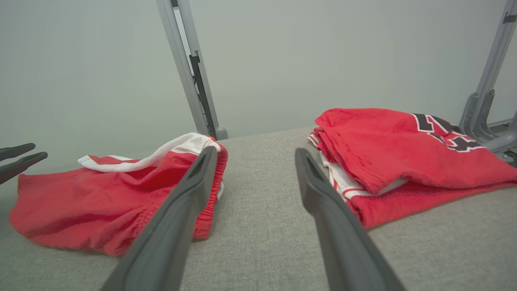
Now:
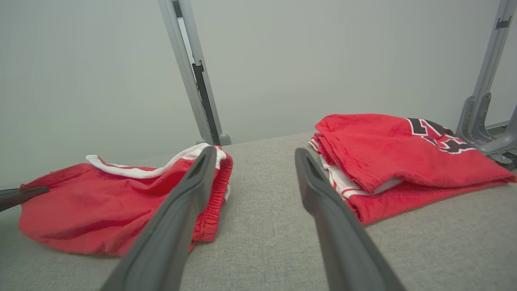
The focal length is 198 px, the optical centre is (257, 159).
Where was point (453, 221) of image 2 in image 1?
[462, 226]
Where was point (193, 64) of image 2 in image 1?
[190, 56]
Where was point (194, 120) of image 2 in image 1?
[190, 113]
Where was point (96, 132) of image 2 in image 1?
[89, 124]
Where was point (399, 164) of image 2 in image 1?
[405, 163]
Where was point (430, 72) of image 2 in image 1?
[433, 68]
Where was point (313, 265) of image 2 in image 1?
[310, 273]
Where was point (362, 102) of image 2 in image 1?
[364, 97]
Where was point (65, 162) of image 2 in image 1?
[58, 155]
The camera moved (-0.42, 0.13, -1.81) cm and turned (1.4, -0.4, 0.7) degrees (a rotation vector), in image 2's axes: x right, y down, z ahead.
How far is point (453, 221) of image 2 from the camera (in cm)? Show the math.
In image 1: (462, 226)
Lens distortion: too large to triangulate
Estimated depth ≈ 18.7 cm
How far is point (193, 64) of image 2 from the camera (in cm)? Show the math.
In image 1: (190, 56)
Lens distortion: small
With the camera's turn undone = (190, 56) rotated by (-1.4, 0.4, -0.7) degrees = (191, 63)
Parallax in x = 191 − 193 = -2 px, too small to triangulate
Estimated depth ≈ 64.8 cm
